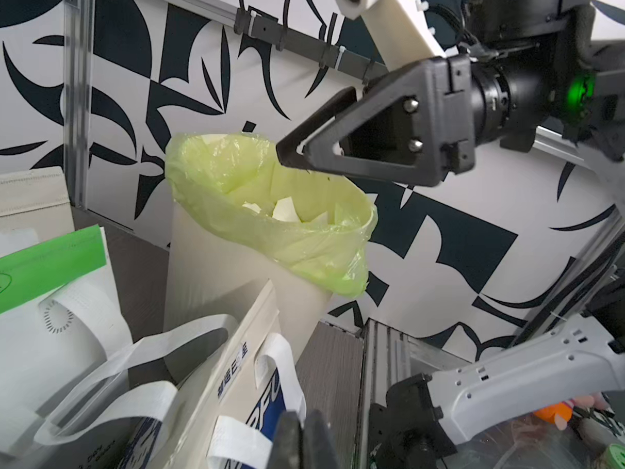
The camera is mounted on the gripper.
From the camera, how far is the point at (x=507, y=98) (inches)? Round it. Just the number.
9

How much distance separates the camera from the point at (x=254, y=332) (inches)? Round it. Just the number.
12

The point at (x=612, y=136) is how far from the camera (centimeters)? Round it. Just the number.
26

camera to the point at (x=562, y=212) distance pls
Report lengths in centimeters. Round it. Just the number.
63

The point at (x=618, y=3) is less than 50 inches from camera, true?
yes

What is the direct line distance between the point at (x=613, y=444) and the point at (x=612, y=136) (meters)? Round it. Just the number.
0.64

